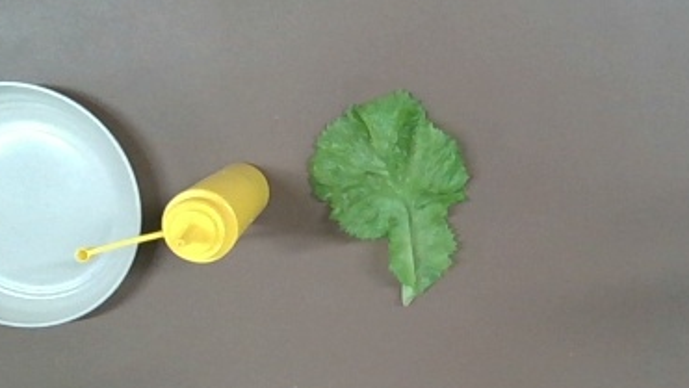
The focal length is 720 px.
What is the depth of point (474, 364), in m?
0.61
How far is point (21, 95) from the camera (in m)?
0.56
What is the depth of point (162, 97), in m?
0.57
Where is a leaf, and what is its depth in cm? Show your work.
Location: (390, 175)
Endpoints: (341, 117), (454, 250)
Size in pixels = sqrt((454 - 341)**2 + (250 - 117)**2) = 175 px
Physical size ~ 14.0 cm
Distance = focal length * physical size / size in pixels = 720 * 14.0 / 175 = 57.6 cm
